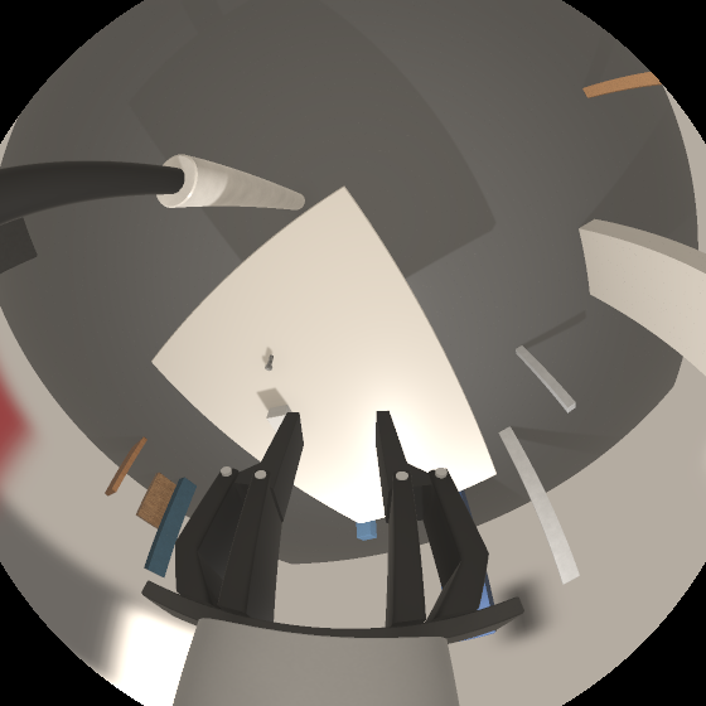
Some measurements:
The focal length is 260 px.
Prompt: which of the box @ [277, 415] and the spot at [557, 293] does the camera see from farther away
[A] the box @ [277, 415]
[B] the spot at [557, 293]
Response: B

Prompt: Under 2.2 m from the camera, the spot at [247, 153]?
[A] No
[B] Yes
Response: B

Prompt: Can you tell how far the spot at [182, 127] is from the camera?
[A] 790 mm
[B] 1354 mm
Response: A

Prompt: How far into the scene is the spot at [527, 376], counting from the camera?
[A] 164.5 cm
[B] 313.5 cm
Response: A

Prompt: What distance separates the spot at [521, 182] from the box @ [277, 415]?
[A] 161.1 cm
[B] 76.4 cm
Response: A

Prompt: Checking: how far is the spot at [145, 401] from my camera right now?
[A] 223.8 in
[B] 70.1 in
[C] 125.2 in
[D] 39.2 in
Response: B

